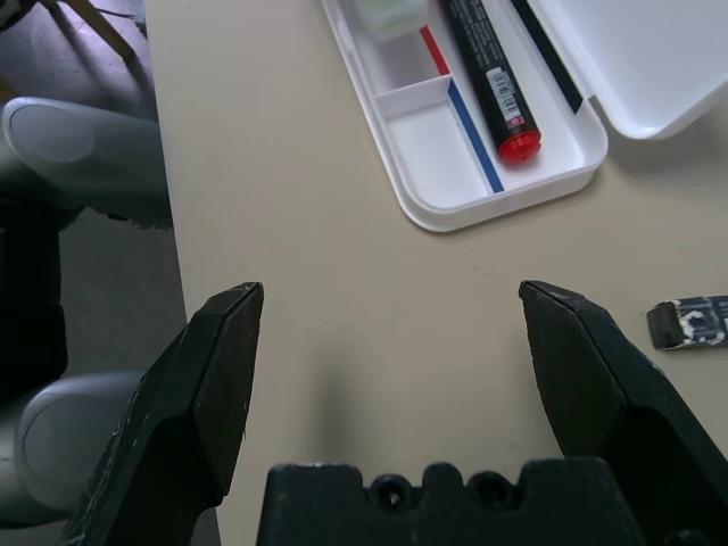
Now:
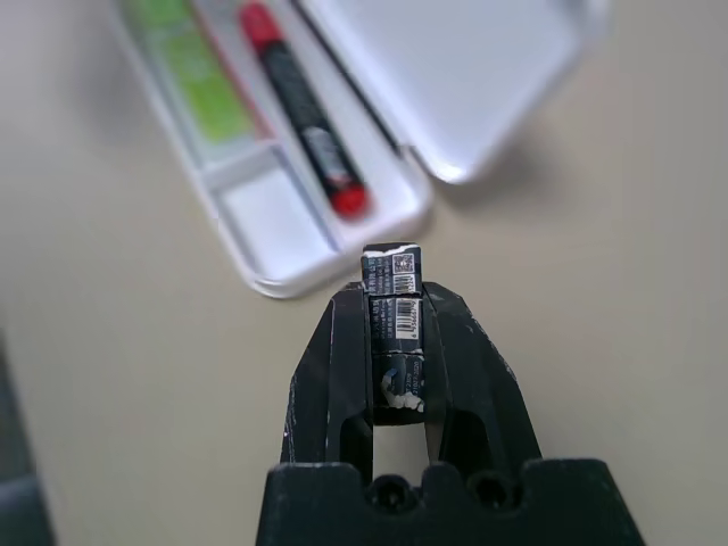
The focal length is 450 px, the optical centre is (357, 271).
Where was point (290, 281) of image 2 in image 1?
[446, 214]
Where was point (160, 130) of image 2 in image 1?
[335, 57]
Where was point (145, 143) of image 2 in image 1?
[318, 68]
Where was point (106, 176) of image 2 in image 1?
[279, 93]
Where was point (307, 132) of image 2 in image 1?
[485, 71]
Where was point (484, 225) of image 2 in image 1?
[655, 195]
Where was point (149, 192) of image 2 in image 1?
[317, 113]
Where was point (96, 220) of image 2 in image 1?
[265, 131]
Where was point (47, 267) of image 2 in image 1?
[217, 167]
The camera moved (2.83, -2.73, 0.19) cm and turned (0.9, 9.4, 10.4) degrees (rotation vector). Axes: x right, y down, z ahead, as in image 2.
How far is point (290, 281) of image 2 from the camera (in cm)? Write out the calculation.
In image 1: (446, 214)
Lens distortion: small
Corrected for the turn = (446, 214) rotated by (-0.9, -9.4, -10.4) degrees = (361, 214)
Shift in x = 361 - 290 = 71 px
Pixels from centre = 361 - 357 = 4 px
Depth = (focal length * move right - pixels from centre * move ahead) / shift = (450 * 2.83 - 4 * 0.19) / 71 = (1273.5 - 0.76) / 71 = 1272.74 / 71 = 17.9 cm
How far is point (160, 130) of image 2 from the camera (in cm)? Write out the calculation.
In image 1: (335, 57)
Lens distortion: small
Corrected for the turn = (335, 57) rotated by (-0.9, -9.4, -10.4) degrees = (222, 74)
Shift in x = 222 - 160 = 62 px
Pixels from centre = 222 - 357 = -135 px
Depth = (focal length * move right - pixels from centre * move ahead) / shift = (450 * 2.83 - (-135) * 0.19) / 62 = (1273.5 - (-25.65)) / 62 = 1299.15 / 62 = 21.0 cm
